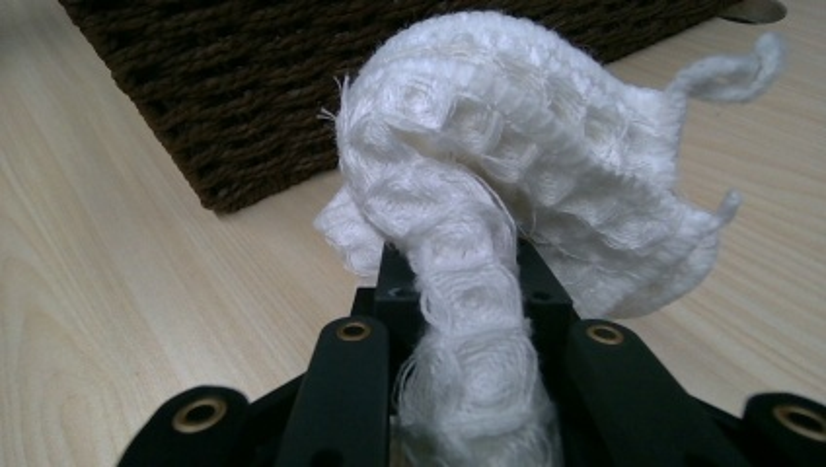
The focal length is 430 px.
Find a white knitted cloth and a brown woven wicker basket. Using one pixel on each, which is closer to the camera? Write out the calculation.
White knitted cloth: at (499, 141), depth ~ 8.1 cm
Brown woven wicker basket: at (225, 65), depth ~ 16.5 cm
Compare the depths: 8.1 < 16.5
Answer: white knitted cloth
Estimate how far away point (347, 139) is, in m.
0.09
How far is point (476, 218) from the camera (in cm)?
8.0
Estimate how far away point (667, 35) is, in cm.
27.8
